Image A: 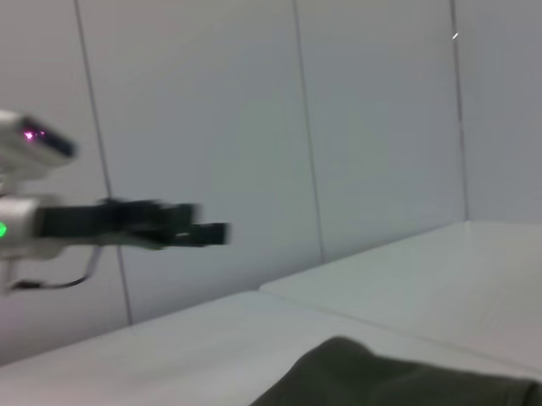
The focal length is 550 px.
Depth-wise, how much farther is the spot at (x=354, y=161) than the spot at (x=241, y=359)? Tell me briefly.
Looks like 473 mm.
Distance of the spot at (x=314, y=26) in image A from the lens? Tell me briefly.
Its depth is about 1060 mm.
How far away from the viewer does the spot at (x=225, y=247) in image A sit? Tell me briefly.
996 mm.
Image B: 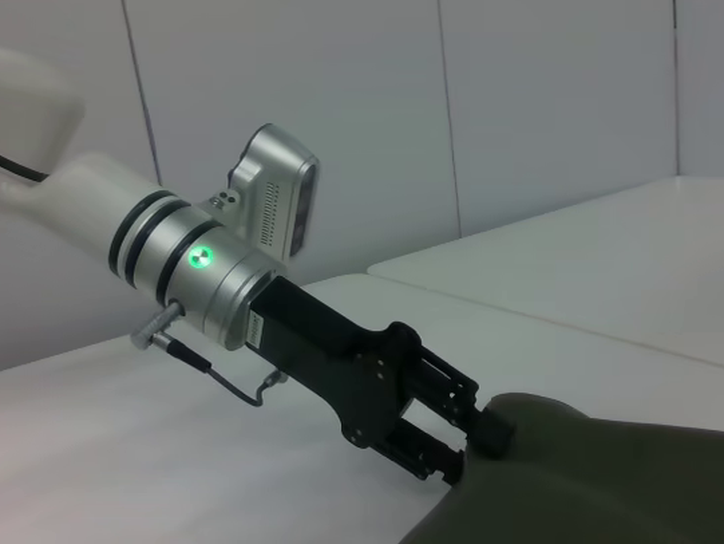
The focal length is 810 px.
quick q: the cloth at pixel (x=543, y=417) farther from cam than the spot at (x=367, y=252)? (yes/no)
no
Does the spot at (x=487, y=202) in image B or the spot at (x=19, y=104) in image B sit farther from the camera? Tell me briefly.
That's the spot at (x=487, y=202) in image B.
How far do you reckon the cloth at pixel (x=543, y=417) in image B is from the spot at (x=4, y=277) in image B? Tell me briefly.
About 611 mm, straight-line.
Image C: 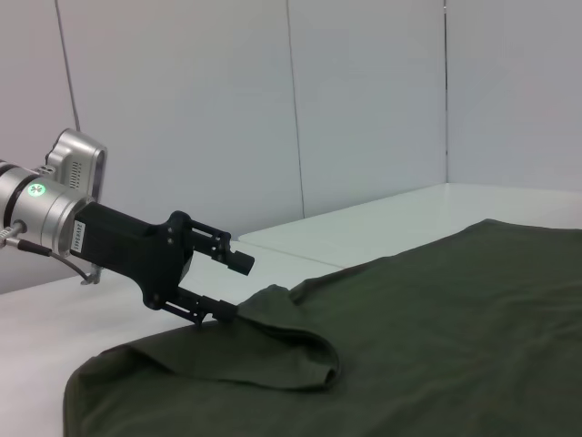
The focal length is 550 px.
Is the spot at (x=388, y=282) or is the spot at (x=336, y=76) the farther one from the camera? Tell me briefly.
My answer is the spot at (x=336, y=76).
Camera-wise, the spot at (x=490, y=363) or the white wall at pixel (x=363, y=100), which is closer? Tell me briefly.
Going with the spot at (x=490, y=363).
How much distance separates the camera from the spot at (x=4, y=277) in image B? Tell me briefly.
The spot at (x=4, y=277) in image B sits about 838 mm away.
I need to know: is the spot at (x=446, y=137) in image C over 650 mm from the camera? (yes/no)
yes
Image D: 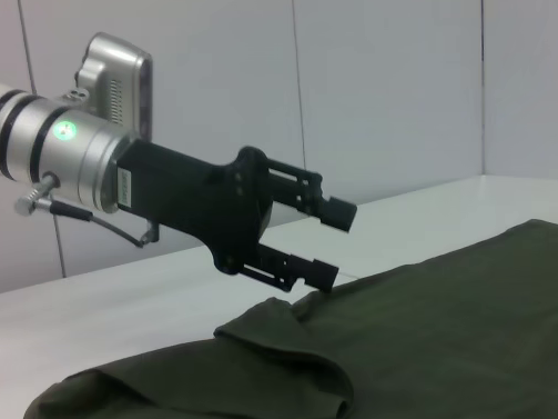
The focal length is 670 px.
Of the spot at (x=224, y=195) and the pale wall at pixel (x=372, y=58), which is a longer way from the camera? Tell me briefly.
the pale wall at pixel (x=372, y=58)
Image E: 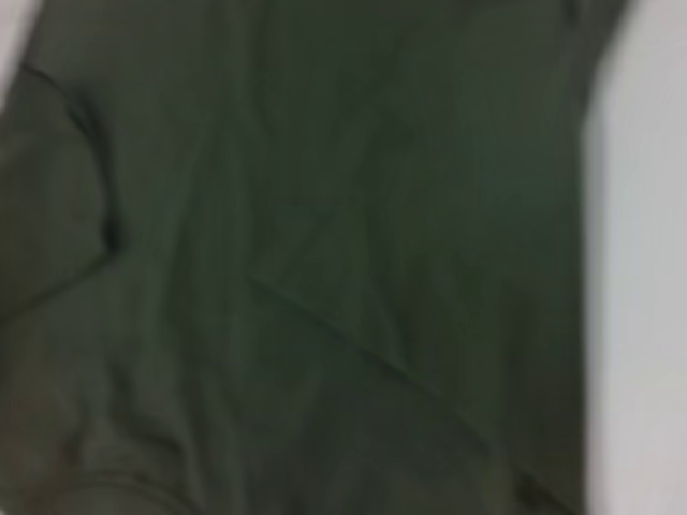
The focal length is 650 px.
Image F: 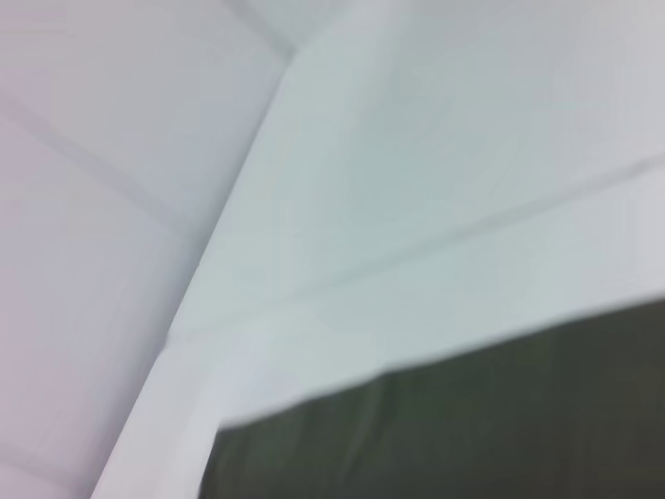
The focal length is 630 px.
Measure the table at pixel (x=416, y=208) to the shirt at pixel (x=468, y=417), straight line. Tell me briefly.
It's about 233 mm.
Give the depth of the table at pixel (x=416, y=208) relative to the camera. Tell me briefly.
It's 581 mm away.
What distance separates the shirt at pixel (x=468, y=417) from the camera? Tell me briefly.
Roughly 398 mm.
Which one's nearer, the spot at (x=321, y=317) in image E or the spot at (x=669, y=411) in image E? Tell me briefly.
The spot at (x=669, y=411) in image E, it seems.
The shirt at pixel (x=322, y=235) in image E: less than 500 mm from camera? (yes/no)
yes
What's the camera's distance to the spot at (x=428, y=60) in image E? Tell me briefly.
359 mm from the camera.
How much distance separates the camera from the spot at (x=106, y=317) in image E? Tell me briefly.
418 mm from the camera.
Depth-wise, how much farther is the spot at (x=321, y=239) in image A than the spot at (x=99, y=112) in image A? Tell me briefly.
by 238 mm
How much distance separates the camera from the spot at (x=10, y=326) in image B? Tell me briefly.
I'd estimate 846 mm.
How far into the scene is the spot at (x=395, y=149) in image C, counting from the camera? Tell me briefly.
Looks like 1206 mm.
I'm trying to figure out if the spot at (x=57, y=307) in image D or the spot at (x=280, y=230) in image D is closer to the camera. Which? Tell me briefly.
The spot at (x=57, y=307) in image D is in front.
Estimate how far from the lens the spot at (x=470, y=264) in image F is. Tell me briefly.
About 475 mm.
